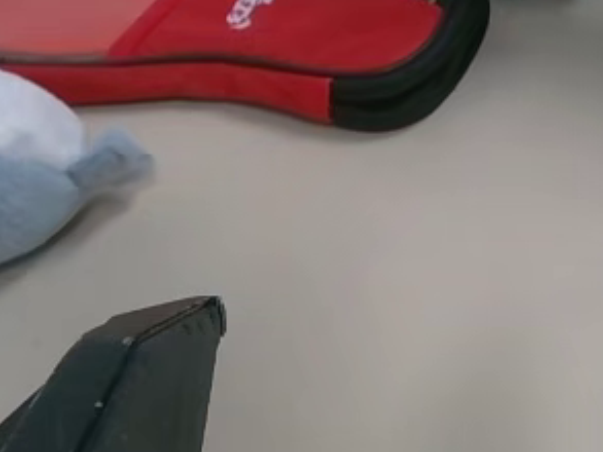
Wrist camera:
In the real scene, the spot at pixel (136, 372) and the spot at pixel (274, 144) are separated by 22 cm, point to point.
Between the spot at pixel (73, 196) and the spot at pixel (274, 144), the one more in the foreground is the spot at pixel (73, 196).
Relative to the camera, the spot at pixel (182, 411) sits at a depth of 9 cm.
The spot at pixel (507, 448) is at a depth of 20 cm.
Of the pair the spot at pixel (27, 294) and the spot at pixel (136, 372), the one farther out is the spot at pixel (27, 294).
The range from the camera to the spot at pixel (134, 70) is 31 cm.
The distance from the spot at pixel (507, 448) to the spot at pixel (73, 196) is 15 cm.
